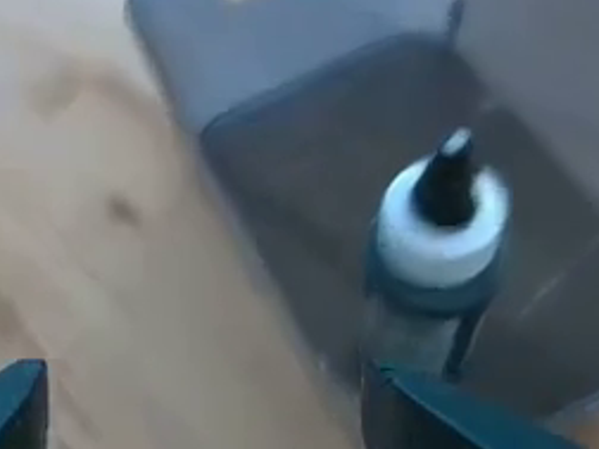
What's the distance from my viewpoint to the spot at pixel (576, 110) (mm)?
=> It's 325 mm away.
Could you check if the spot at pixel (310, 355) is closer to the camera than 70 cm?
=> yes
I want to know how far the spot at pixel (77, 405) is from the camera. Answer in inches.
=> 10.7 in.
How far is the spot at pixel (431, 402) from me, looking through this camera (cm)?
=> It's 9.4 cm away.
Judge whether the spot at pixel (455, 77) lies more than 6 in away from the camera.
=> yes
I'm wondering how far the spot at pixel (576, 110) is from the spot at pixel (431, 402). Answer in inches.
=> 10.1 in
